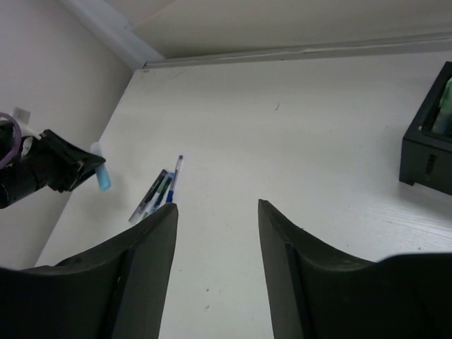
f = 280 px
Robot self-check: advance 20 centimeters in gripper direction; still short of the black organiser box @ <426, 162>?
Nope.
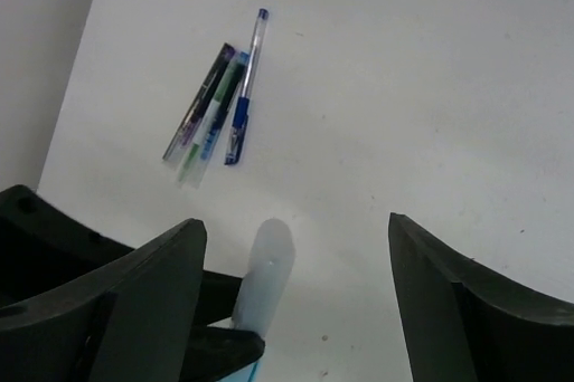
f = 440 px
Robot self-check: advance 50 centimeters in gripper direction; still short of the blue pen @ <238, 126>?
Nope.
